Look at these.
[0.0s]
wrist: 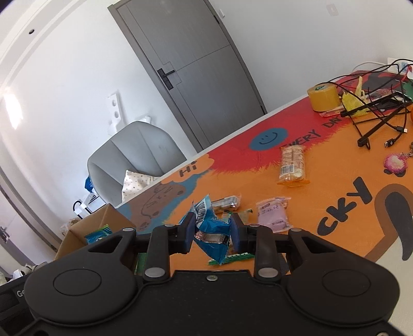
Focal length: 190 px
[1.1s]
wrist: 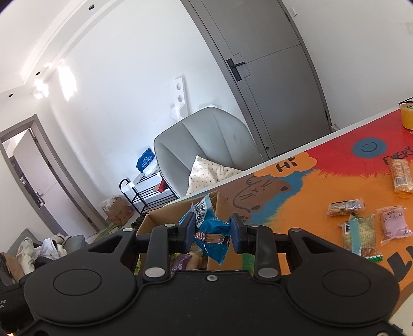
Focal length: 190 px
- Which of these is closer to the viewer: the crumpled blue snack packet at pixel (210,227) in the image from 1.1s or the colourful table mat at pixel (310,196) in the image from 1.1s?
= crumpled blue snack packet
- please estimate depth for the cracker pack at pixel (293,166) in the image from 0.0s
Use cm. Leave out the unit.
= 27.9
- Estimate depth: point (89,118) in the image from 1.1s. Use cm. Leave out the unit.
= 196.8
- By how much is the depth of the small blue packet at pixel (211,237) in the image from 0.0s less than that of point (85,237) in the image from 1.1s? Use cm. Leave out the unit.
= 243.6
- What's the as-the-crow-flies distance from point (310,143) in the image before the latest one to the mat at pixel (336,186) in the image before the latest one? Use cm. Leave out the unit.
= 13.0
